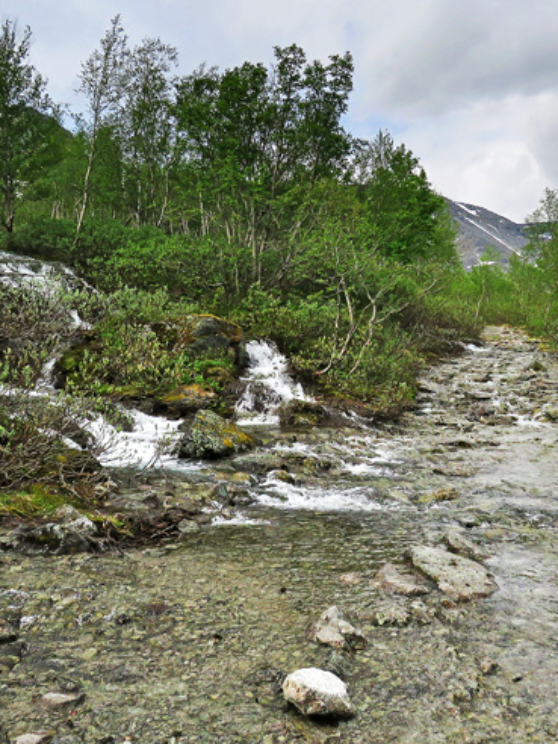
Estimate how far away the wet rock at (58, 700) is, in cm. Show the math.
Endpoints: (39, 698), (82, 698)
Real size ≈ 33.3 cm
Apparent size = 82 - 39 = 43 px
Focal length ≈ 510 px
Distance = focal length × real size / apparent size = 510 × 33.3 / 43 = 395.0 cm
